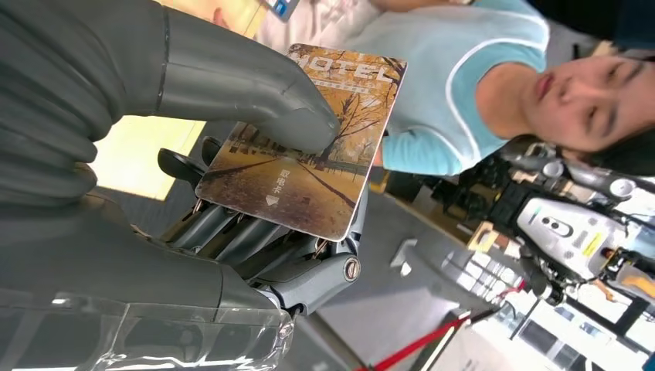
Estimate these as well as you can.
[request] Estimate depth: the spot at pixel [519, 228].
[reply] 5.3 feet
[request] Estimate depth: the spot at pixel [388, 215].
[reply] 9.6 feet
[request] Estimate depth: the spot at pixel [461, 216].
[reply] 6.2 feet
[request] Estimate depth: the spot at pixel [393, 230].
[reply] 10.3 feet
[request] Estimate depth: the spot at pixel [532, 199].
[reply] 5.2 feet
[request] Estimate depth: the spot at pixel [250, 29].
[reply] 1.7 feet
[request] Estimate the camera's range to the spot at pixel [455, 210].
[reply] 6.3 feet
